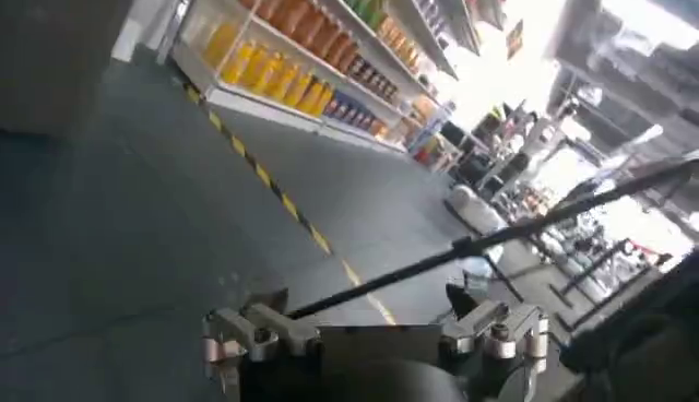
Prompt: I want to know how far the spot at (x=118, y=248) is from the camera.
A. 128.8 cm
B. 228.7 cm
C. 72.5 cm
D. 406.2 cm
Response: C

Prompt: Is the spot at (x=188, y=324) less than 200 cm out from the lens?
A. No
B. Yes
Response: B

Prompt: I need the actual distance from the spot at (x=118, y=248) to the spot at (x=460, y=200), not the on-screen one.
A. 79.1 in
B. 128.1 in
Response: B

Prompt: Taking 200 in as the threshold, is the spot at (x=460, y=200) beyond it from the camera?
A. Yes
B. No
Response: B

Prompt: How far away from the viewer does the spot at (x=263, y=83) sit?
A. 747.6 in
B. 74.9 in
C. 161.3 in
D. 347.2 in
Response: B

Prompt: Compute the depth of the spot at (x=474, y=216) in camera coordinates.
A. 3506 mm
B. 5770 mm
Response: A

